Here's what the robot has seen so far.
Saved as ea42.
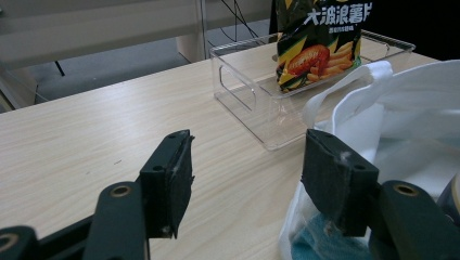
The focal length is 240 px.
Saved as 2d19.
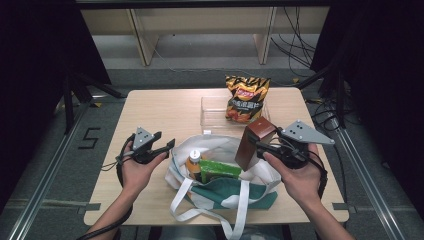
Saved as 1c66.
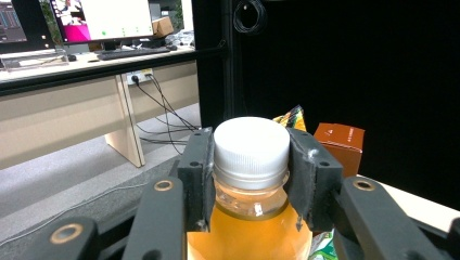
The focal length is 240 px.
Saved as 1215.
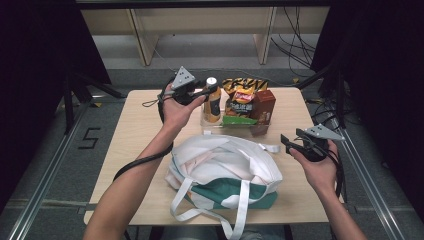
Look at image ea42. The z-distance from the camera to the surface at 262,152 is 29.0 cm.
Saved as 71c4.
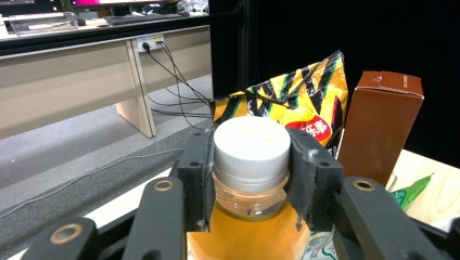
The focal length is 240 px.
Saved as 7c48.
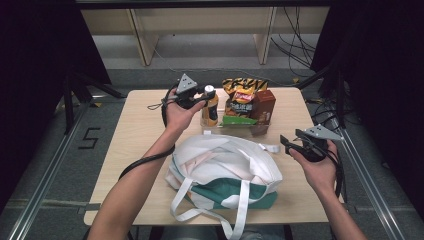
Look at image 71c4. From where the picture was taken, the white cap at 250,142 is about 8.9 cm away.
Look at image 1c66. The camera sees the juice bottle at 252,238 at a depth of 8.4 cm.
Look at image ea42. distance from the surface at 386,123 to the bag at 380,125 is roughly 4.0 cm
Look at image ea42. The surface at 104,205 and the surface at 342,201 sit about 7.0 cm from each other.
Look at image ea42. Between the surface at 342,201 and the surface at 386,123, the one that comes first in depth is the surface at 342,201.
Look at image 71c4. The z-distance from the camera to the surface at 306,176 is 7.9 cm.
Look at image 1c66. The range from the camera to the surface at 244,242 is 8.4 cm.
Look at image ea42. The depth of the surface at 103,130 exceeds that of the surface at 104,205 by 26.4 cm.
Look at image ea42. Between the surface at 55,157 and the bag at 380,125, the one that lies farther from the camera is the surface at 55,157.
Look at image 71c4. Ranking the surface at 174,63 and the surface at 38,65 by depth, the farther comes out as the surface at 174,63.
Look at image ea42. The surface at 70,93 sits 164.0 cm from the camera.
